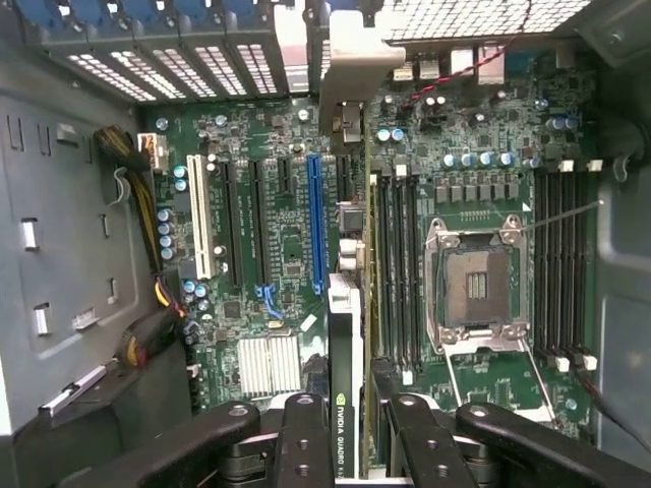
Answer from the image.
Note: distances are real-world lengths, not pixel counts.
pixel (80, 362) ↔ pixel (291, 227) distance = 154 mm.
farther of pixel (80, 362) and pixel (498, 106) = Pixel (498, 106).
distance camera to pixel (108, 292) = 235 mm.
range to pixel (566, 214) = 282 mm.
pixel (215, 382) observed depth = 304 mm.
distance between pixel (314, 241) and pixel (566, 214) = 180 mm.
